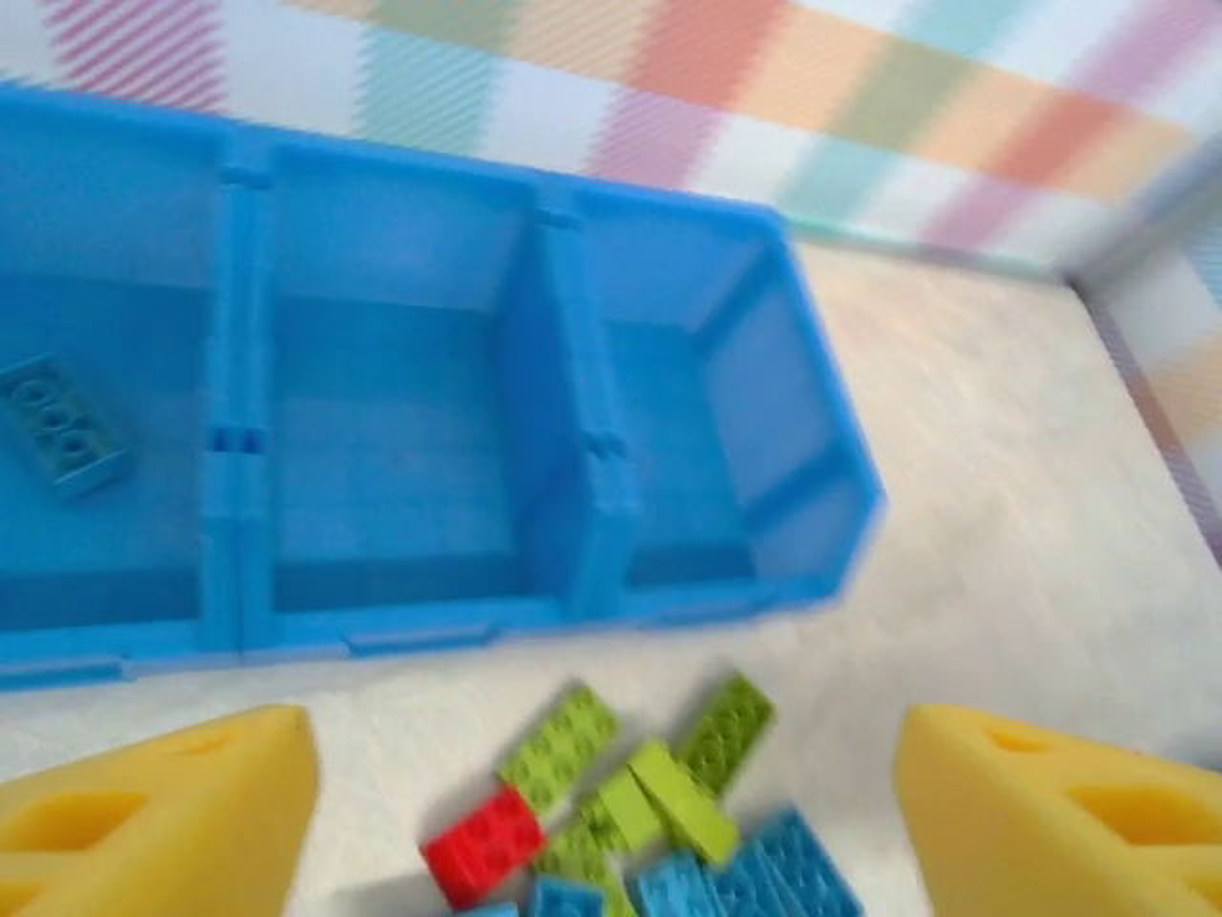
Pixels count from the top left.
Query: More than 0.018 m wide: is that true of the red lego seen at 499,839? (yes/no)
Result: yes
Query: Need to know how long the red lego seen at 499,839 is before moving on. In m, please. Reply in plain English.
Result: My estimate is 0.050 m.
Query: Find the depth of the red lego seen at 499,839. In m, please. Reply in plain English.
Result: Its depth is about 0.337 m.
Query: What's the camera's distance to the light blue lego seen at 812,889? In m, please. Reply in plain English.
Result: That's 0.375 m.
